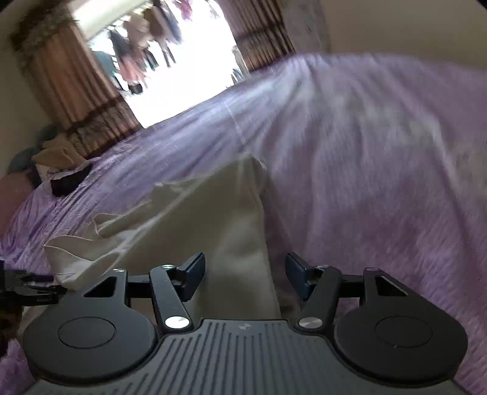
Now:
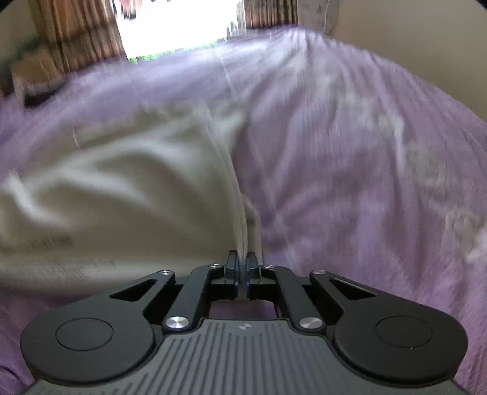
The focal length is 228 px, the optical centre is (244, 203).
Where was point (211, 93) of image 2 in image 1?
[225, 152]
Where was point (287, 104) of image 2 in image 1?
[305, 144]
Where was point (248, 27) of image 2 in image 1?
[250, 70]
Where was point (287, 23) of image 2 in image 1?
[284, 54]
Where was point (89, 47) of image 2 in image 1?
[105, 128]
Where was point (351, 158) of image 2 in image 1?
[395, 192]
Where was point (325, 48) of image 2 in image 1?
[328, 66]
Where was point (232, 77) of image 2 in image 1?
[243, 129]
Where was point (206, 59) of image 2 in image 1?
[216, 116]
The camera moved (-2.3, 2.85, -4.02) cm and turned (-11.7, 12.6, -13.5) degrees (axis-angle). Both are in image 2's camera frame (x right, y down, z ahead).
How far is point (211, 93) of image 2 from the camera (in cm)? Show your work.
In image 1: (225, 152)
Lens distortion: too large to triangulate
Depth by eye ~ 39.1 cm
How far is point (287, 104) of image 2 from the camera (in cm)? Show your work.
In image 1: (305, 144)
Lens distortion: too large to triangulate
Depth by eye ~ 30.8 cm
